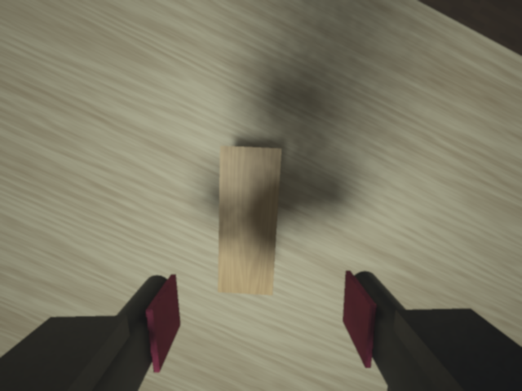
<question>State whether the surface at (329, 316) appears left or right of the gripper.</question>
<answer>It's right for the surface at (329, 316).</answer>
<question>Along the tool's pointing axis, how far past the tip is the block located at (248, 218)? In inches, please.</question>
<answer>The block located at (248, 218): 3.1 inches.</answer>
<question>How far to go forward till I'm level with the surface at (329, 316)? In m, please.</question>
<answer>Around 0.136 meters forward.</answer>
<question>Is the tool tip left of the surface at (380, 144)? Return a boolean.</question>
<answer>true</answer>
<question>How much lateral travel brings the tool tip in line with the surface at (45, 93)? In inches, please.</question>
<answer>It comes to 7.9 inches left.</answer>
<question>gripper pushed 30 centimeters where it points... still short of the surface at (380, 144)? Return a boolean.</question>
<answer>false</answer>
